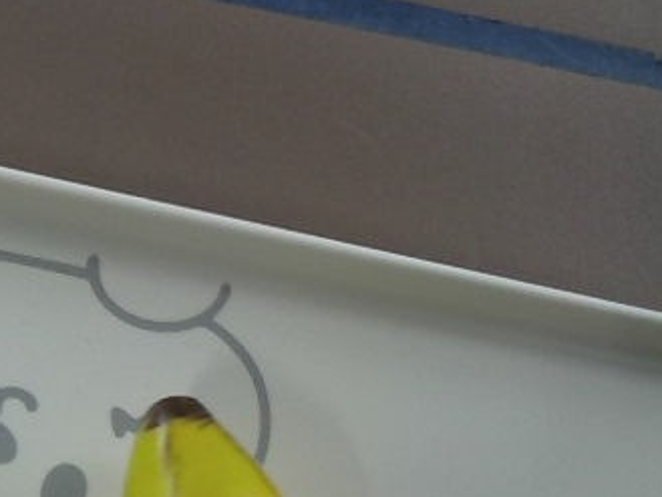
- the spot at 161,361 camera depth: 19.4cm
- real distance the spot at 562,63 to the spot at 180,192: 10.5cm
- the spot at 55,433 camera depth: 18.4cm
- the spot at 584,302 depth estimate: 22.0cm
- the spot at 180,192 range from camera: 20.6cm
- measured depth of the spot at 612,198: 24.0cm
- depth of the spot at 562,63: 24.5cm
